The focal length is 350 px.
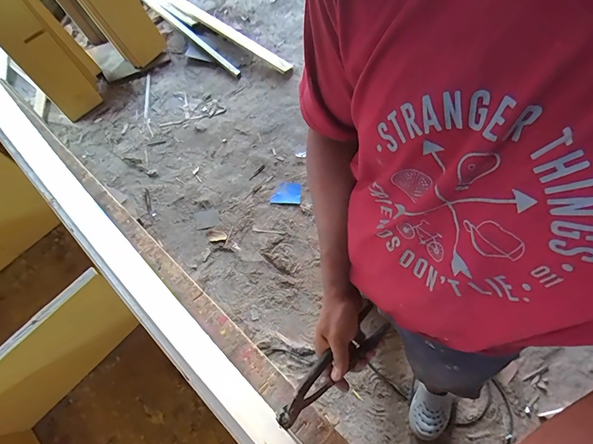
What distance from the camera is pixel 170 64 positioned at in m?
2.082

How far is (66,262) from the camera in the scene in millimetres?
704

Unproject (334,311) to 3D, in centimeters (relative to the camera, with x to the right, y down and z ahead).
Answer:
(5.6, 13.1, 51.1)

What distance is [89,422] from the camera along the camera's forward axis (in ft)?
1.888

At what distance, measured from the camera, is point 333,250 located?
52.0cm

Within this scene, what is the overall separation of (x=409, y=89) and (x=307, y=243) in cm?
136.5

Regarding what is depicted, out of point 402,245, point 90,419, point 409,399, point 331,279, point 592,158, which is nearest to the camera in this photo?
point 592,158

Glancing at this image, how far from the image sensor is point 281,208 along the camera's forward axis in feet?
5.488

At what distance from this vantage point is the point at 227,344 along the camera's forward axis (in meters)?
0.600

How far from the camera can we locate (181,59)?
210.7cm

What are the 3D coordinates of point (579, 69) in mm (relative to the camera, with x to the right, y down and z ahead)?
(143, -77, 177)

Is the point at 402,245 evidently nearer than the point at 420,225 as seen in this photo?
No

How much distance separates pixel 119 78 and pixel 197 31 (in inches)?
21.51

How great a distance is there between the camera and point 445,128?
0.822 ft

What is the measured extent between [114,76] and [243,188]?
1081 mm

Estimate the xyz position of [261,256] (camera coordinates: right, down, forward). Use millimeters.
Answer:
(-158, 156, 1594)

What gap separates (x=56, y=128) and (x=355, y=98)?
2.152 m

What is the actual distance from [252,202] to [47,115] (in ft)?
4.148

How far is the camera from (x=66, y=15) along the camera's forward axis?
222.4 cm

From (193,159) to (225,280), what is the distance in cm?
68.9

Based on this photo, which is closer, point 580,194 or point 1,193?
point 580,194

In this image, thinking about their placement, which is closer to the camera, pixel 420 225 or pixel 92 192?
pixel 420 225

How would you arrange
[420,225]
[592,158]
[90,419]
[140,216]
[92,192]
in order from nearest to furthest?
[592,158], [420,225], [90,419], [92,192], [140,216]
